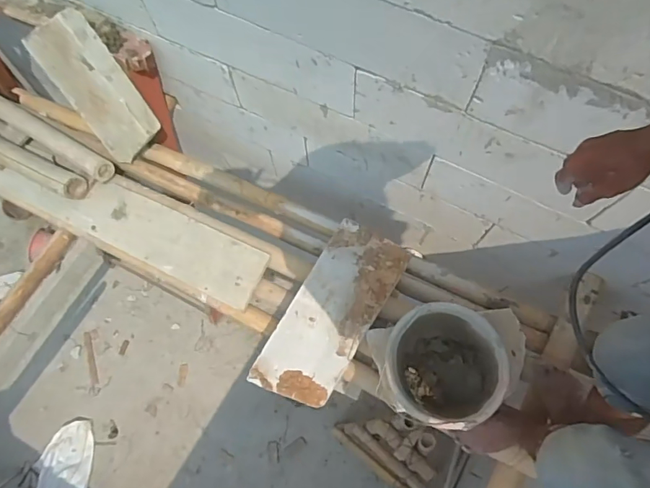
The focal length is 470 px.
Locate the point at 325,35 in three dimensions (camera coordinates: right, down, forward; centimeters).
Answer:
(0.1, -43.5, 97.2)

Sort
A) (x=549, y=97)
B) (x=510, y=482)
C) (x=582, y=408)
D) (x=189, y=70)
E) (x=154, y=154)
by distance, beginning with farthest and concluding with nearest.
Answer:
1. (x=154, y=154)
2. (x=189, y=70)
3. (x=510, y=482)
4. (x=582, y=408)
5. (x=549, y=97)

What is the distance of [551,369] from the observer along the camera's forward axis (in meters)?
1.134

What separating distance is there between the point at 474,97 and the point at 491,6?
0.222 metres

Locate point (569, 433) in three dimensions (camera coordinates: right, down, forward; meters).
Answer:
(0.373, 0.289, 0.722)

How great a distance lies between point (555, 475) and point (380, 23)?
801 mm

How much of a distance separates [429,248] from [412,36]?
990mm

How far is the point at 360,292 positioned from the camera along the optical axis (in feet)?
3.979

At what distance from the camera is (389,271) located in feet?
3.980

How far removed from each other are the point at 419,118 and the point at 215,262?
70.7 cm

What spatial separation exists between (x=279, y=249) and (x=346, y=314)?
0.996 feet

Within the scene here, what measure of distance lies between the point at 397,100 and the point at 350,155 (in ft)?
1.199

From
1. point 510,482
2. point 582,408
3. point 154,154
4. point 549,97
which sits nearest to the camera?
point 549,97

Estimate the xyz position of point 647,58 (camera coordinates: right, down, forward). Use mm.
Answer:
(462, -265, 673)

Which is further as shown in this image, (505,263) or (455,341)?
(505,263)

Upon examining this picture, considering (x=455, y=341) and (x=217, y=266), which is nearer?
(x=455, y=341)

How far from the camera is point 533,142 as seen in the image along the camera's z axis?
0.951 metres

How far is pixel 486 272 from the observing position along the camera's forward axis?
1623mm

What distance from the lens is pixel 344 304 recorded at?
1.212 metres

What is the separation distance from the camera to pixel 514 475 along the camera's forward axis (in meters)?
1.199

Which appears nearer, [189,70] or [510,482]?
[510,482]

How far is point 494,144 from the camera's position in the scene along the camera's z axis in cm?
101.9

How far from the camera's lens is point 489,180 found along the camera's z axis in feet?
3.813
